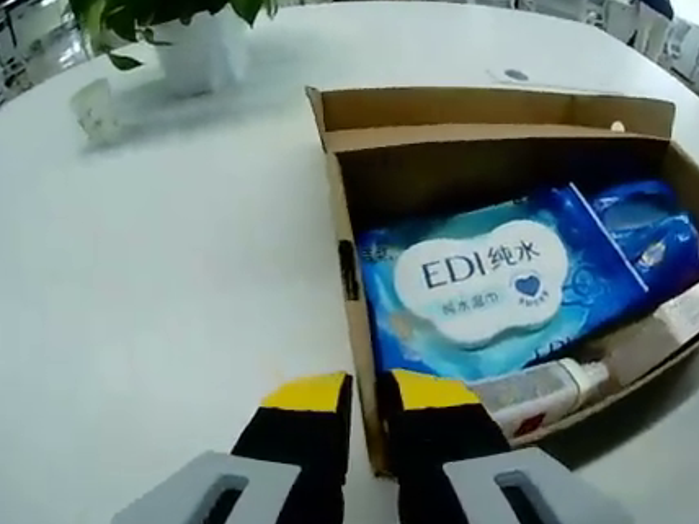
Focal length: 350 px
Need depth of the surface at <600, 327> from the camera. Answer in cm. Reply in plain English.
Along the camera's viewing axis, the surface at <600, 327> is 16.1 cm out.
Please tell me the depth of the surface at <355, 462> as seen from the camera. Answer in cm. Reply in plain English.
Looking through the camera, the surface at <355, 462> is about 16.7 cm away.
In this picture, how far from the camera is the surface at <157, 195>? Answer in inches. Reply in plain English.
From the viewpoint of this photo, the surface at <157, 195> is 12.1 in away.
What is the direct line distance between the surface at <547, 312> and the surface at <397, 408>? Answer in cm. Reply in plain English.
The estimated distance from the surface at <397, 408> to the surface at <547, 312> is 13.2 cm.
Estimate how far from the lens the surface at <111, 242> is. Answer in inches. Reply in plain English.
Along the camera's viewing axis, the surface at <111, 242> is 10.7 in out.
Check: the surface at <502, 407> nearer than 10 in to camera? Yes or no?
Yes
